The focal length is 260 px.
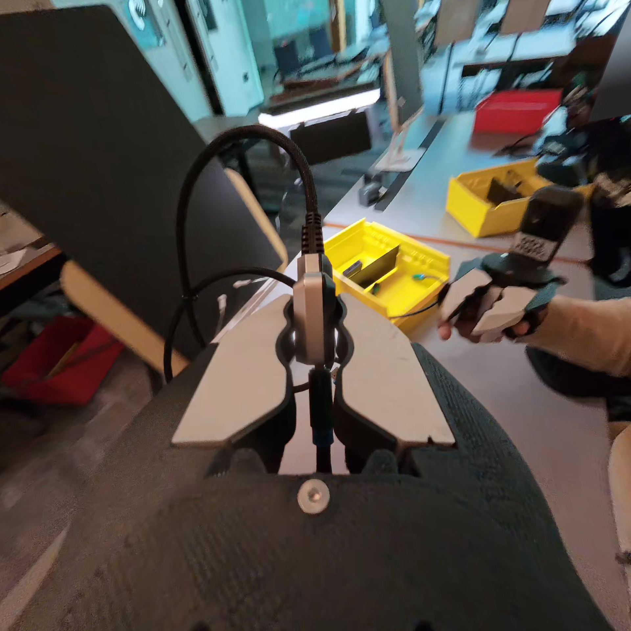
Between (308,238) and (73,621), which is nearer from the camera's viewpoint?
(73,621)

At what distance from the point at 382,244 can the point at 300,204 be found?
83.62 inches

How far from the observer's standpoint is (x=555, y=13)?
92.39 inches

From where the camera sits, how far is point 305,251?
125 millimetres

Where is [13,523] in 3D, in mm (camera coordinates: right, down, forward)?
(-1288, 886, 1129)

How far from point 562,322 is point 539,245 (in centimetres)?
18.0

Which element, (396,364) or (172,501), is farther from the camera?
(396,364)

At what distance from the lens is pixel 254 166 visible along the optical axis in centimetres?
347.5

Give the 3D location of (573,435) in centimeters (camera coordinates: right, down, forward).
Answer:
(42.5, 19.8, 43.6)

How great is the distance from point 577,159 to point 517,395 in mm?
911

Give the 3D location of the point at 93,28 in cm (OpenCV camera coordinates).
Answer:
(-29.5, -38.3, 35.3)

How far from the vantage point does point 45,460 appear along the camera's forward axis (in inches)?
50.66

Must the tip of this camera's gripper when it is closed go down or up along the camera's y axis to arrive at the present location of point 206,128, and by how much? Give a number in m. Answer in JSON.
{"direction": "up", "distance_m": 1.401}

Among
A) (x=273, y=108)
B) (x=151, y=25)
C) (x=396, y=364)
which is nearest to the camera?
(x=396, y=364)

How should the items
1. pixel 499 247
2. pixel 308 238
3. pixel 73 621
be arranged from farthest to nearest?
pixel 499 247 > pixel 308 238 > pixel 73 621

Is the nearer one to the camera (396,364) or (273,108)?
(396,364)

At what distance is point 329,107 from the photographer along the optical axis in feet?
1.60

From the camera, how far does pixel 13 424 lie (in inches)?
57.04

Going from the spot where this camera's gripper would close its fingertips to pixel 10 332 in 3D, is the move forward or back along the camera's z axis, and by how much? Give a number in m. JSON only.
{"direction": "forward", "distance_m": 1.757}

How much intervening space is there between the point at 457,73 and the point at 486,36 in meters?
1.53

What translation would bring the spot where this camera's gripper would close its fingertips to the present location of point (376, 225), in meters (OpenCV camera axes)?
(0.171, -0.240, 0.593)

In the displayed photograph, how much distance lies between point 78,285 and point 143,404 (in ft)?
4.42

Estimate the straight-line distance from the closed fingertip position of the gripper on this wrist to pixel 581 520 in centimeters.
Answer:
52.6

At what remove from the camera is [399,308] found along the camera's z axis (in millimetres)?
661

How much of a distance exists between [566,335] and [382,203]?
0.74 metres

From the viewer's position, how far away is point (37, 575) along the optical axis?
418 mm

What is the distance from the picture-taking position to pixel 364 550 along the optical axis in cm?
4.3
